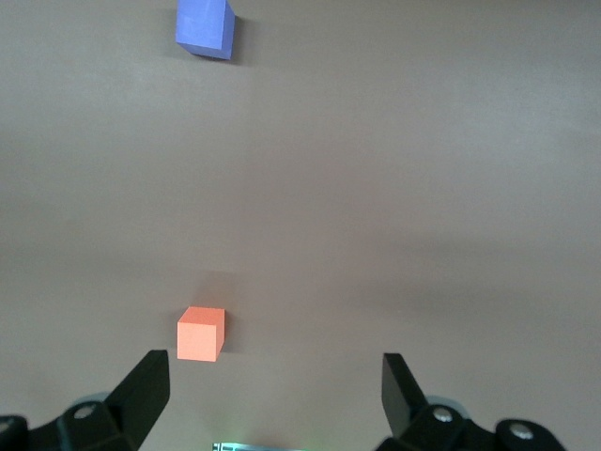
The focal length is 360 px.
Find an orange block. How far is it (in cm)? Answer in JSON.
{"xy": [201, 326], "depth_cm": 55.7}
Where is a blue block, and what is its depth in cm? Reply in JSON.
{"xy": [205, 21], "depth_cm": 45.6}
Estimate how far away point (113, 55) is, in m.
0.522
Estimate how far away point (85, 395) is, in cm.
65.1
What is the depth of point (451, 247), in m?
0.587
